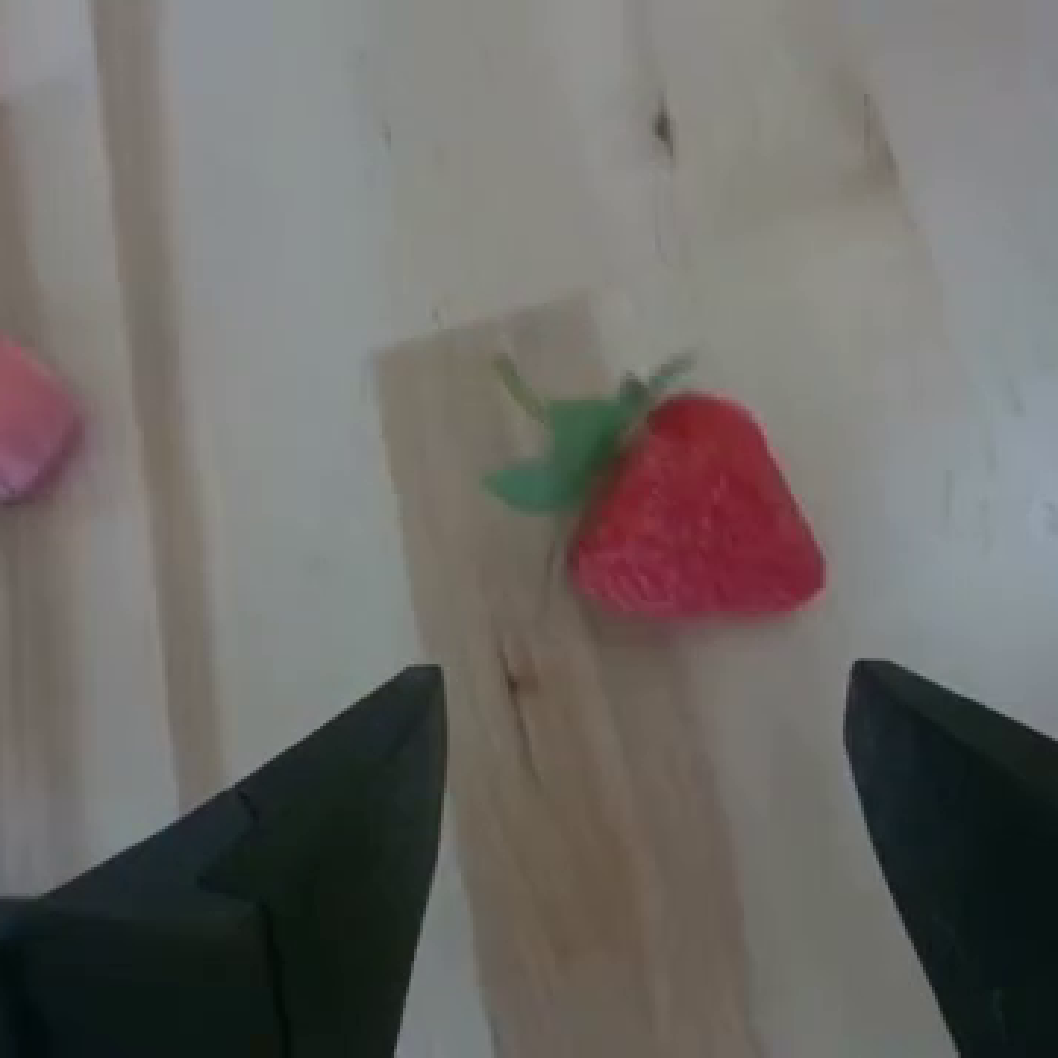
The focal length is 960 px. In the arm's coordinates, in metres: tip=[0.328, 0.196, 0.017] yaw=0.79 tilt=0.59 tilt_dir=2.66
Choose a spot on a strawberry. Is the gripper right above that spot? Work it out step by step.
Strawberry: pixel (689, 527)
Spot straight below the gripper: (676, 703)
Gap right in the picture ≈ 0.004 m
Gap up in the picture ≈ 0.020 m
Picture right, in the arm's axes = (cos(yaw), sin(yaw)) = (cos(0.79), sin(0.79)) = (0.704, 0.710)
Picture up, in the arm's axes = (-sin(yaw), cos(yaw)) = (-0.710, 0.704)
Move = gap right · picture right + gap up · picture up = 0.004 · (0.704, 0.710) + 0.020 · (-0.710, 0.704) = (-0.011, 0.017) m
Target = tip + move = (0.328, 0.196) + (-0.011, 0.017) = (0.317, 0.213) m
Distance to move = √((-0.011)² + 0.017²) = 0.02025 m
Lined up (within 0.02 m)? 0.02025 ≥ 0.02, so no
